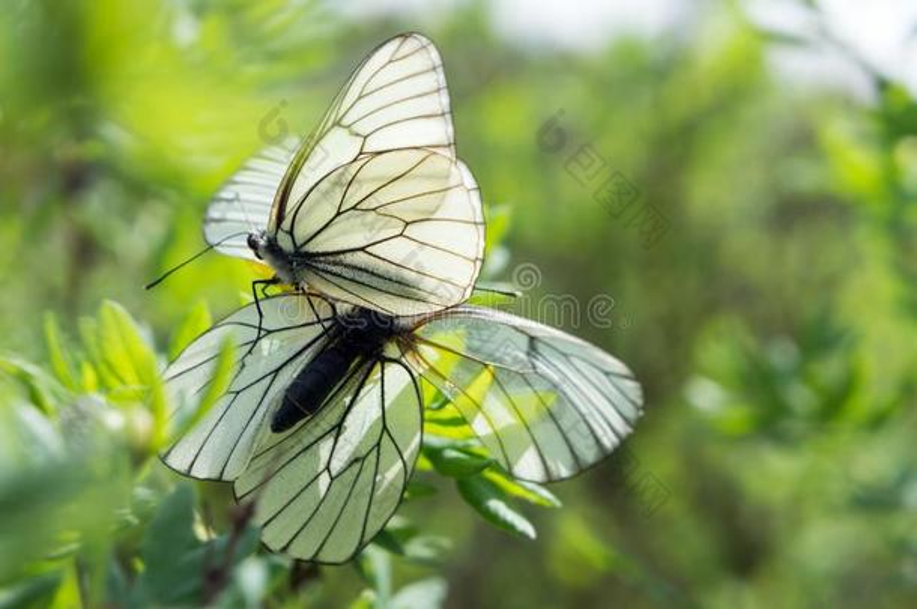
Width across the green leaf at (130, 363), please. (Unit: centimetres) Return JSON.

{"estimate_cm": 0.7}

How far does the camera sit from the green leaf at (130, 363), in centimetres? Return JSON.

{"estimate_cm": 21.2}

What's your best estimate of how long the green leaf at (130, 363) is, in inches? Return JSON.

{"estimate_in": 0.8}

